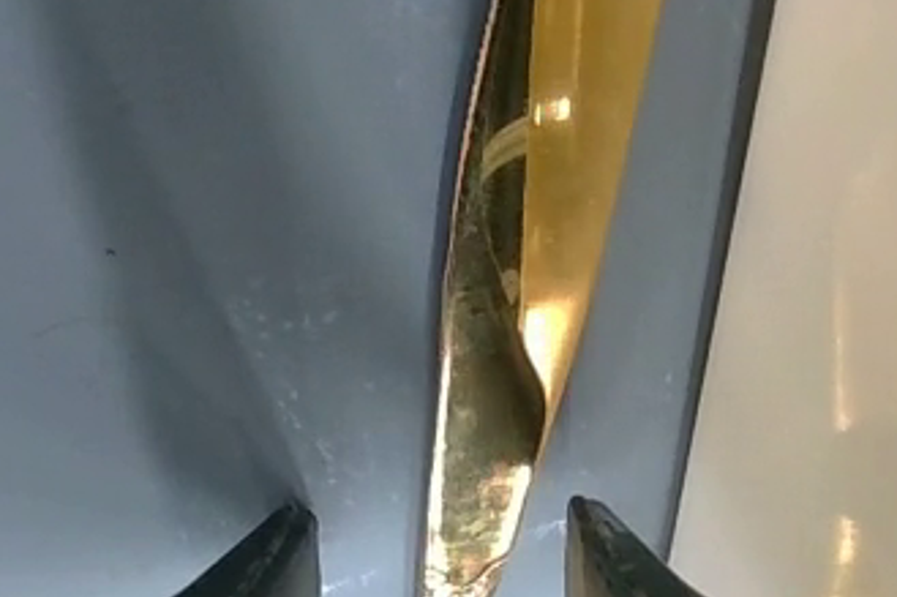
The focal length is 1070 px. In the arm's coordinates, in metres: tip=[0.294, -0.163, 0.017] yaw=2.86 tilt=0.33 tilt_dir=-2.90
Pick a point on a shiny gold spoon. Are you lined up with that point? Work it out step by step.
Shiny gold spoon: at (568, 34)
Going straight down, the gripper lands at: (429, 513)
Offset right in the image ≈ 0.014 m
Offset up in the image ≈ 0.069 m
Image right, in the arm's axes = (cos(yaw), sin(yaw)) = (cos(2.86), sin(2.86)) = (-0.961, 0.278)
Image up, in the arm's axes = (-sin(yaw), cos(yaw)) = (-0.278, -0.961)
Move = offset right · image right + offset up · image up = 0.014 · (-0.961, 0.278) + 0.069 · (-0.278, -0.961) = (-0.033, -0.062) m
New position = tip + move = (0.294, -0.163) + (-0.033, -0.062) = (0.261, -0.225) m
Length of the move = √((-0.033)² + (-0.062)²) = 0.070 m
Lined up (within 0.02 m)? 0.070 ≥ 0.02, so no
